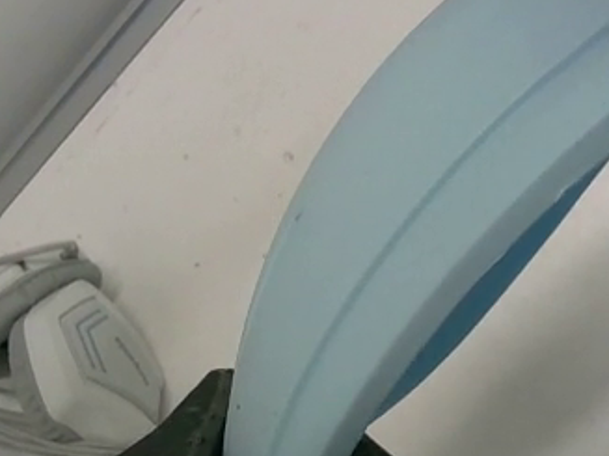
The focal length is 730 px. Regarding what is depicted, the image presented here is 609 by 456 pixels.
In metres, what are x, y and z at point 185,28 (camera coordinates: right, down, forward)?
(-0.089, -0.147, 0.559)

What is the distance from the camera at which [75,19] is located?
1.998 feet

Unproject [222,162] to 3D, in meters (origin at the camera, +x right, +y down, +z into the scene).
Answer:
(-0.058, -0.045, 0.519)

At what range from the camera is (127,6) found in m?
0.607

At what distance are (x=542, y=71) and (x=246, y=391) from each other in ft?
0.176

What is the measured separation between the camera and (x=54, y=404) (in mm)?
416

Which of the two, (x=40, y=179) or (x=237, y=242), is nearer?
(x=237, y=242)

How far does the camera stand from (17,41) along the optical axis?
0.589 m

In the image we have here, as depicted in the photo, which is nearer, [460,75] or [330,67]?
[460,75]

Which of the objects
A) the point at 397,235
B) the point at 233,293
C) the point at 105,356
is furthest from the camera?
the point at 233,293

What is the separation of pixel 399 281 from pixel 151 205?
0.475 m

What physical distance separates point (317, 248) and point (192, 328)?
0.421m

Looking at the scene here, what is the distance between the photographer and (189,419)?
11.1 cm

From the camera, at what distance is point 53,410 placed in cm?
41.6

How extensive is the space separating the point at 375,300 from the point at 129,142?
1.653 ft

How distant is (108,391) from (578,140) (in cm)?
40.1

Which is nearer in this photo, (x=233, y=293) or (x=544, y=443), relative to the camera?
(x=544, y=443)

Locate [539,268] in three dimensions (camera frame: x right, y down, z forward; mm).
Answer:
(135, 24, 419)

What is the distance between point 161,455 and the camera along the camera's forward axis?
9.6 cm

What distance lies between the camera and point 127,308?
52.3 centimetres

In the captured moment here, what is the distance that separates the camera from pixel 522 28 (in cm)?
8.4

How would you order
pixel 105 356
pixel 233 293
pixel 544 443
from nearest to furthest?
pixel 544 443 → pixel 105 356 → pixel 233 293

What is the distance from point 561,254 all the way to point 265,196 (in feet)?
0.641
